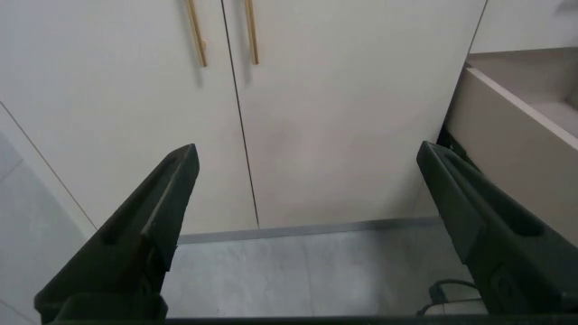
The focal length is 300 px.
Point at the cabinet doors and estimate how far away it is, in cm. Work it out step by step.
Location: (315, 107)
Opposite edges: (242, 114), (444, 114)
Size in pixels = 444 − 242 = 202 px
Physical size ≈ 38.6 cm
Depth = focal length × physical size ÷ size in pixels = 300 × 38.6 ÷ 202 = 57.3 cm
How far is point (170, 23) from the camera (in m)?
0.406
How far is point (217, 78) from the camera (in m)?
0.467
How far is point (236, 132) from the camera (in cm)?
53.8
